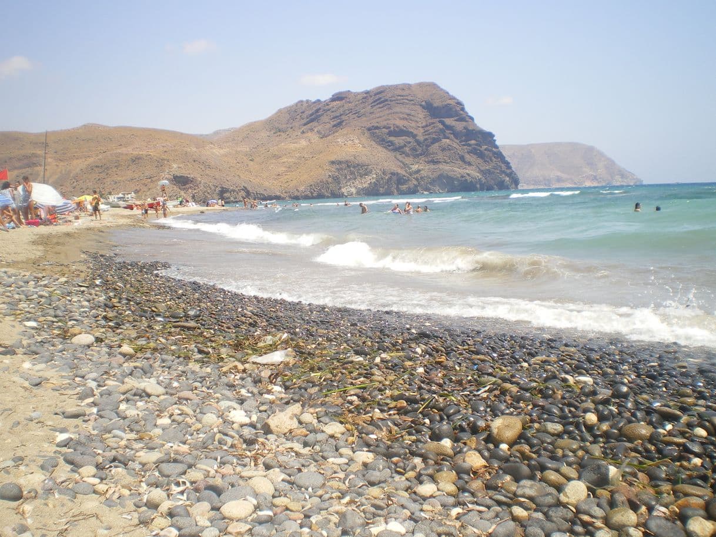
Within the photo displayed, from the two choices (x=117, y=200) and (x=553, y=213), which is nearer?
(x=553, y=213)

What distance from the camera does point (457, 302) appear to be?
8539 millimetres

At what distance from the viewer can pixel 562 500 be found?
274 cm

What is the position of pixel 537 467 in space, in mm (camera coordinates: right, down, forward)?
(1263, 1404, 3094)

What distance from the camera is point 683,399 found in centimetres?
405

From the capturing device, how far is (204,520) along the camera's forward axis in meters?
2.36

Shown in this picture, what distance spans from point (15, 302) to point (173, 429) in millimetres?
4699

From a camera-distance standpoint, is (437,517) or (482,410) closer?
(437,517)

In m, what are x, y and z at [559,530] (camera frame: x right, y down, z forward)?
(1.15, 1.50, 2.51)

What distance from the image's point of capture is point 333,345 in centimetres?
566

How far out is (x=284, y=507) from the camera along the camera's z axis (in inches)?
101

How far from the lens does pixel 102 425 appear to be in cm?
320

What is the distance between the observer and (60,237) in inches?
656

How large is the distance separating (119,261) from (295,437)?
473 inches

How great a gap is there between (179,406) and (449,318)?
4.73 meters

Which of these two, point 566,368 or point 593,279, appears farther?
point 593,279

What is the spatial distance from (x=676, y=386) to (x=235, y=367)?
4565 millimetres

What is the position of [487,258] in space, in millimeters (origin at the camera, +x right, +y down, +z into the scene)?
(3750, -298, 12688)

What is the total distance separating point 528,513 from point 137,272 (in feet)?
35.3

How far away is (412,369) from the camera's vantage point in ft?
16.0

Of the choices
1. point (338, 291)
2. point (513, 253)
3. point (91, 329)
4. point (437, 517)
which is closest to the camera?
point (437, 517)

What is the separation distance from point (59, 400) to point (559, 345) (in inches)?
216

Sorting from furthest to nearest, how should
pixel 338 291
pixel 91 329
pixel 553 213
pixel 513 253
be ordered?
pixel 553 213
pixel 513 253
pixel 338 291
pixel 91 329
